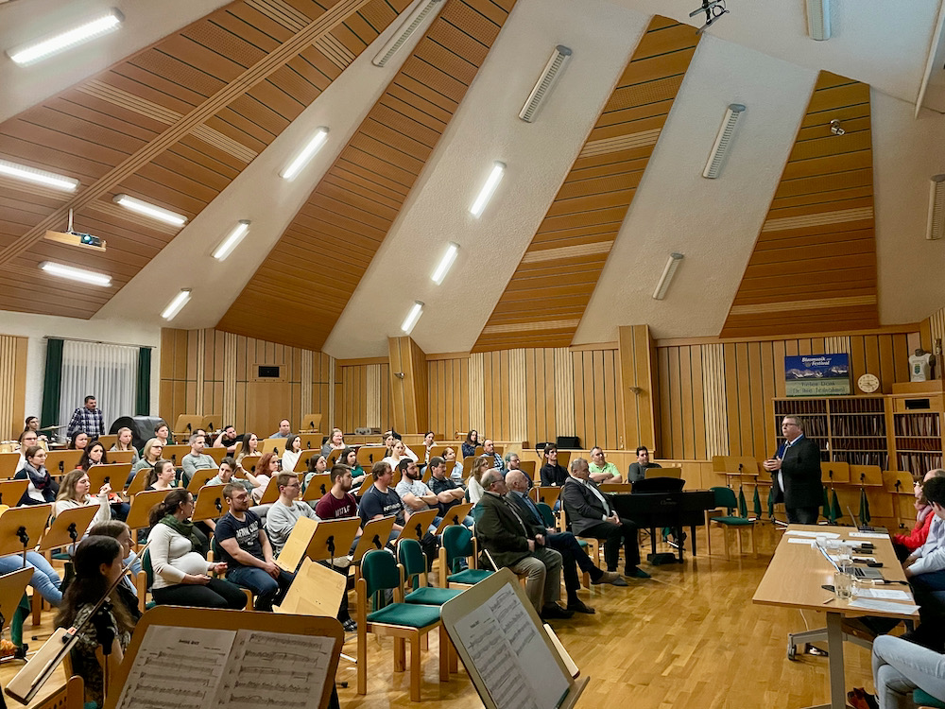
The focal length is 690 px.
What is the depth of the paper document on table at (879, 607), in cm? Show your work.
Endpoints: (848, 603), (917, 610)
Actual size: about 30.7 cm
Size in the image = sqrt((917 - 848)^2 + (610 - 603)^2) = 69 px
Depth = focal length * actual size / size in the image = 690 * 30.7 / 69 = 307.0 cm
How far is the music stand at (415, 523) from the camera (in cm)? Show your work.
Endpoints: (401, 529), (435, 529)
Actual size: about 25.6 cm
Size in the image = 435 - 401 = 34 px
Depth = focal length * actual size / size in the image = 690 * 25.6 / 34 = 519.5 cm
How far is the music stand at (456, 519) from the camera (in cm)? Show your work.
Endpoints: (463, 502), (441, 532)
Actual size: about 30.7 cm
Size in the image = sqrt((463 - 441)^2 + (532 - 502)^2) = 37 px
Depth = focal length * actual size / size in the image = 690 * 30.7 / 37 = 572.5 cm
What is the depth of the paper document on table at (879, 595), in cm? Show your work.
Endpoints: (852, 592), (911, 596)
Actual size: about 28.1 cm
Size in the image = sqrt((911 - 852)^2 + (596 - 592)^2) = 59 px
Depth = focal length * actual size / size in the image = 690 * 28.1 / 59 = 328.6 cm
